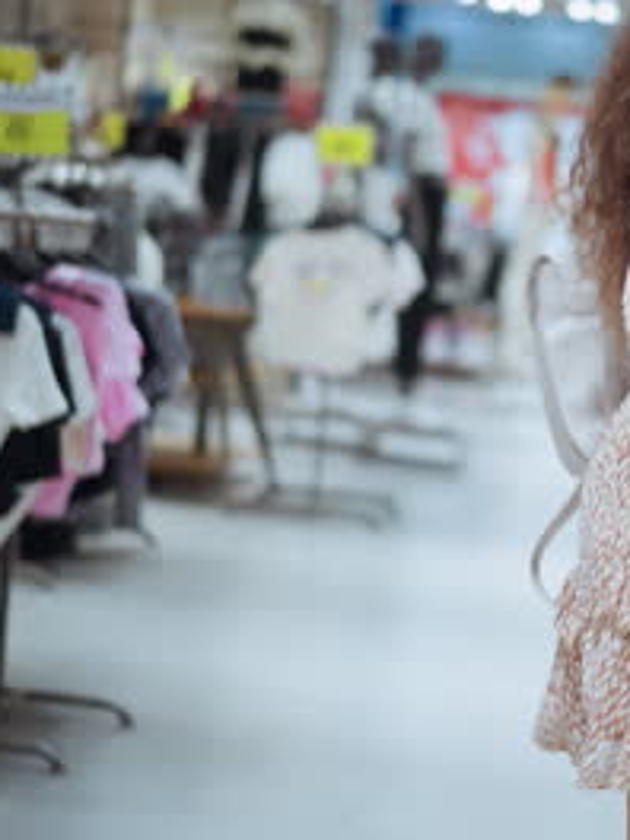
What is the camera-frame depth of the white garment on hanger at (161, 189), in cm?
874.2
